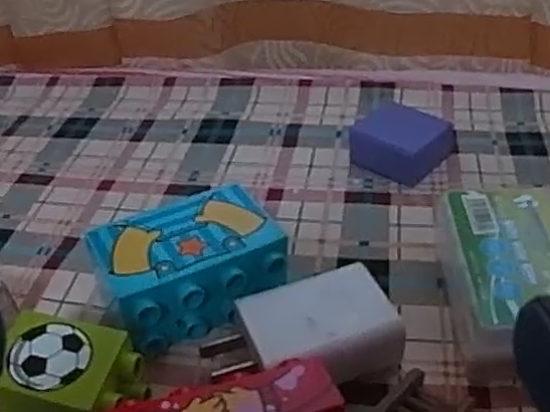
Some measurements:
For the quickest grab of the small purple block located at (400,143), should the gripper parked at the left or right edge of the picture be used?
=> right
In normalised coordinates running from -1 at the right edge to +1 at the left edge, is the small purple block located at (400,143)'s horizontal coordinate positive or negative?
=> negative
